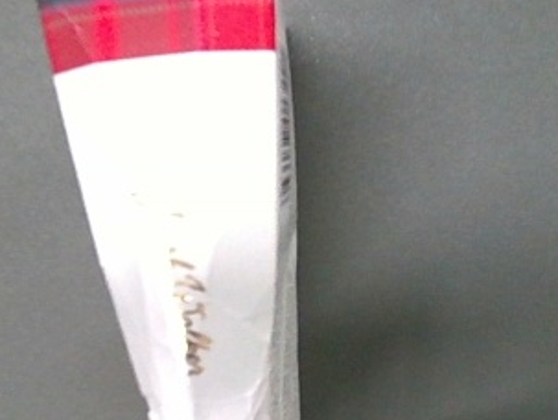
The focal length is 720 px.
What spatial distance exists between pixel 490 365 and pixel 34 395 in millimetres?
149

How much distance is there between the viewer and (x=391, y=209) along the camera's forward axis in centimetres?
21.6

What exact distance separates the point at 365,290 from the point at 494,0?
0.296 feet

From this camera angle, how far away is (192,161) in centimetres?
11.6

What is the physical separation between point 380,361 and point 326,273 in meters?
0.033

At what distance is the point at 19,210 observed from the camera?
8.86 inches

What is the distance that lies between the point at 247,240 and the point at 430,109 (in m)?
0.111

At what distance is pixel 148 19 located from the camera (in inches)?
4.48

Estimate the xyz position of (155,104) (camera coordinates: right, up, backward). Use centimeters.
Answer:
(-2.0, 1.7, -11.6)

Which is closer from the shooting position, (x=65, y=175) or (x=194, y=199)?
(x=194, y=199)

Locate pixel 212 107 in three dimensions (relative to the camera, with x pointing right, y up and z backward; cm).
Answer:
(-1.1, 1.6, -11.5)

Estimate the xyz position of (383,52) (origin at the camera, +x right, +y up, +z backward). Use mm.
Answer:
(30, 45, -212)

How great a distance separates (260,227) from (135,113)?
2.7 cm

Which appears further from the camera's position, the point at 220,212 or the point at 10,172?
the point at 10,172

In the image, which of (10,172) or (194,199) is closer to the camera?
(194,199)

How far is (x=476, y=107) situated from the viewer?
212 millimetres

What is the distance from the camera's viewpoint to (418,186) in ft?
0.706

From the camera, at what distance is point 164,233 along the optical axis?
119 millimetres

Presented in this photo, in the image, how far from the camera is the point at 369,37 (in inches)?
8.33

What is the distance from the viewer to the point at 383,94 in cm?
21.3

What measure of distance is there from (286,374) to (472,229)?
0.288 feet
